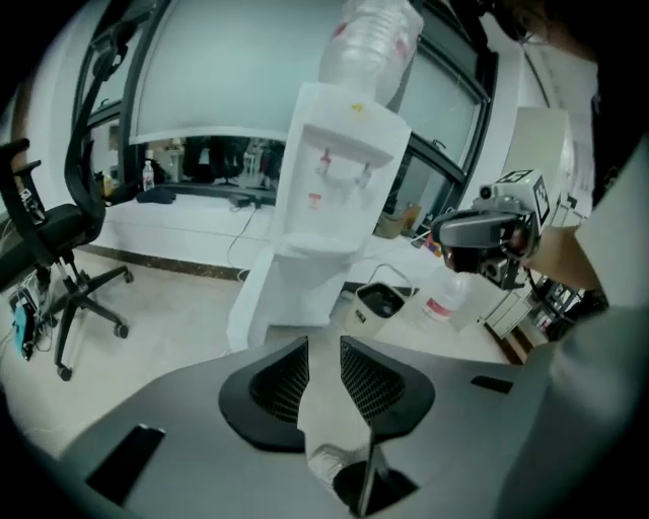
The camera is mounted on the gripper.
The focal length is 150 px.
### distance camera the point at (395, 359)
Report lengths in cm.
That's 6.9 cm.

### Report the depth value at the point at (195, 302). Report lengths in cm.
61.5 cm, roughly.

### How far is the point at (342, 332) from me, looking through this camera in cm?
Approximately 73.7 cm.

